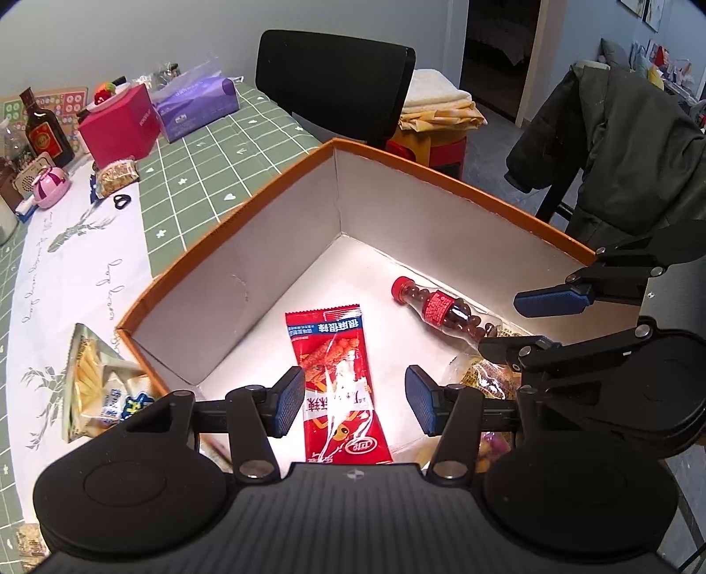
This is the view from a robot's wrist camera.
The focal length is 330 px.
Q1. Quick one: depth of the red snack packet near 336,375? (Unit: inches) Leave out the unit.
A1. 9

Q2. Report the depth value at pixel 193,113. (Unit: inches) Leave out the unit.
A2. 19

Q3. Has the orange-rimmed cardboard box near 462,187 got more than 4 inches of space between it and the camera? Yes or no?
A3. Yes

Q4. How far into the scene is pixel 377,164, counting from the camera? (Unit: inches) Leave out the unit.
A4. 9

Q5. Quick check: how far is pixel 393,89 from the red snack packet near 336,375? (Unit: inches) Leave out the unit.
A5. 16

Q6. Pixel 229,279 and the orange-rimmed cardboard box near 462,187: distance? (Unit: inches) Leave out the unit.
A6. 7

